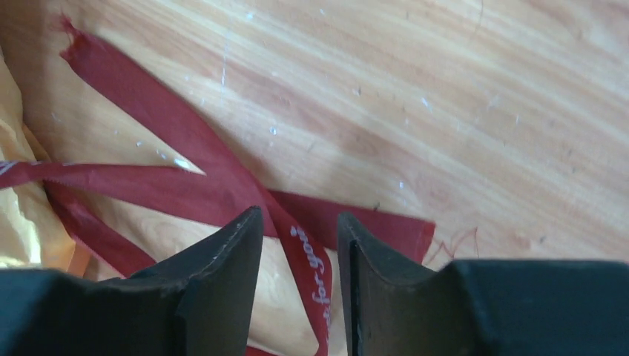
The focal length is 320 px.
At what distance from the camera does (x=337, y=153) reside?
0.520 feet

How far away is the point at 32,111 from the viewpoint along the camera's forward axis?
179 mm

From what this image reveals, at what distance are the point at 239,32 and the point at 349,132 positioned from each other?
74 mm

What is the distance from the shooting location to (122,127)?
6.80 inches

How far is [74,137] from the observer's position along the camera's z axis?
17.8cm

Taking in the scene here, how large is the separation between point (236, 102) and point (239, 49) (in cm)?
2.6

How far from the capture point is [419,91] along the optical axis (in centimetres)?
14.9

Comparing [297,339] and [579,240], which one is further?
[297,339]

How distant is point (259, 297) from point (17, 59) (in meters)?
0.188

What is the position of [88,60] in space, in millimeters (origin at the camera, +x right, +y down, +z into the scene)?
(-120, -62, 169)

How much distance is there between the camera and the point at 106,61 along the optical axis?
168mm

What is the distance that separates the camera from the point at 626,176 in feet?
0.465

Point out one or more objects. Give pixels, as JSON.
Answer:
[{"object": "ribbon strand", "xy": [311, 259]}]

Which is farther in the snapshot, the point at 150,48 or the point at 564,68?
the point at 150,48

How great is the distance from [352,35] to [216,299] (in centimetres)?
12.9

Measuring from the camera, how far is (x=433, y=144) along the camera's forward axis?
0.151 metres

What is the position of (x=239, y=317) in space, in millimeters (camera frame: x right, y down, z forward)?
(-21, 42, 93)
